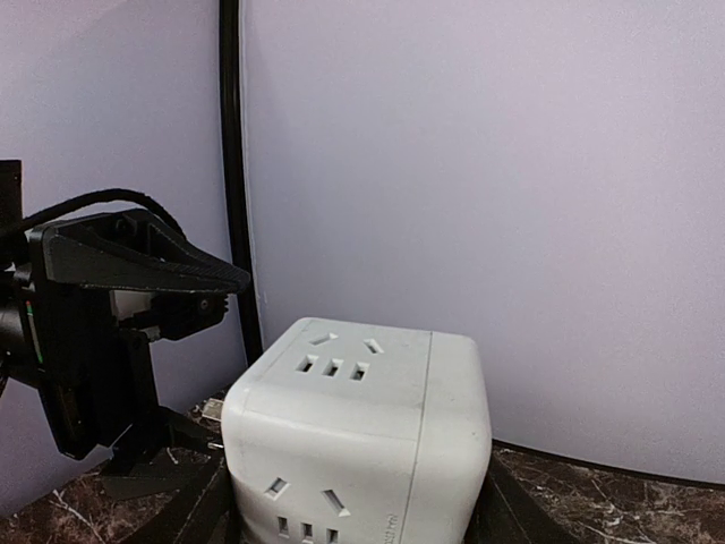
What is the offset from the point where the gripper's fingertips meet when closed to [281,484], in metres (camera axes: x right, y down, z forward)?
(-0.016, -0.005, -0.017)

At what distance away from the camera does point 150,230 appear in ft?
0.537

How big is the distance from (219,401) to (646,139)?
82.5cm

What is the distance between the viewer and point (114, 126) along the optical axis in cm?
52.4

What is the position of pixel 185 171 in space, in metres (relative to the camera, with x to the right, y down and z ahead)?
(-0.312, -0.189, 0.665)

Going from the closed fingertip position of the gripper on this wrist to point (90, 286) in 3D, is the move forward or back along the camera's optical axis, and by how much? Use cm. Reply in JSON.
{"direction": "forward", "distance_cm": 3.3}

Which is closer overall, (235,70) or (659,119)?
(659,119)

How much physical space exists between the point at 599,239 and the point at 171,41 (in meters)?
0.770

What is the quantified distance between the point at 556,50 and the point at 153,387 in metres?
0.560

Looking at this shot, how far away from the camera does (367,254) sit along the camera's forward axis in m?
0.646

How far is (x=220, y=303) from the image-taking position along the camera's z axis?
26.1 cm

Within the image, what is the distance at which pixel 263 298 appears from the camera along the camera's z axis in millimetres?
823

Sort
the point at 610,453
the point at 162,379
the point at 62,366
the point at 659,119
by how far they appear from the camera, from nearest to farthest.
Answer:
the point at 62,366
the point at 659,119
the point at 610,453
the point at 162,379

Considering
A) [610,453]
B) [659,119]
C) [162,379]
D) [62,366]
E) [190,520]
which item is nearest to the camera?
[190,520]

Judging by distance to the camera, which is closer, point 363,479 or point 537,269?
point 363,479

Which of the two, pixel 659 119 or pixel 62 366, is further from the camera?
pixel 659 119

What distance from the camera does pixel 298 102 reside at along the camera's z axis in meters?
0.640

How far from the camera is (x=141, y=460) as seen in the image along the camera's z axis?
6.48 inches

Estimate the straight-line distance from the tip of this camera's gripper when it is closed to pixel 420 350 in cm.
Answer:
3.7

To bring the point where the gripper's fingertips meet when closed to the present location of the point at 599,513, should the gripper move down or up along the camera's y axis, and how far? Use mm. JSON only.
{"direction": "down", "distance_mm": 285}

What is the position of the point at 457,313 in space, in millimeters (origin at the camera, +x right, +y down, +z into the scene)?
(162, 63, 585)

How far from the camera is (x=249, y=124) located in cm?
71.6

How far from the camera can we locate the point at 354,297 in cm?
68.5

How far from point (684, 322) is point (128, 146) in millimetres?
888

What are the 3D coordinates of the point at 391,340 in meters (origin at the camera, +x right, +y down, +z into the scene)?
(0.010, 0.018, 0.102)

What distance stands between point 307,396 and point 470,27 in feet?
1.807

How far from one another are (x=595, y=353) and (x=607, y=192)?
0.227 meters
